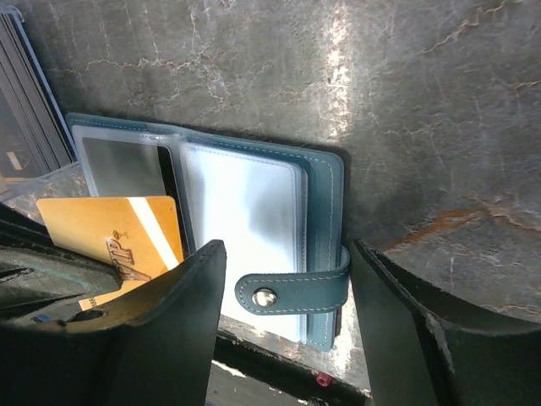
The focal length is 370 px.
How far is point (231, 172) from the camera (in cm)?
15.5
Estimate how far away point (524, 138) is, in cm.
10.6
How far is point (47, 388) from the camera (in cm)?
4.6
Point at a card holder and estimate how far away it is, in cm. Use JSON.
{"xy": [312, 292], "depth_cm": 13.5}
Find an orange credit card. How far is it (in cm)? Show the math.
Position in the image: (120, 230)
Edges: (72, 251), (175, 206)
Size in pixels = √((175 − 72)² + (251 − 206)²) = 112 px
Actual size ≈ 5.1 cm
Distance = focal length × actual size / size in pixels = 370 × 5.1 / 112 = 16.8 cm
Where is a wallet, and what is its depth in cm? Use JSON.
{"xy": [254, 189], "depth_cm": 15.3}
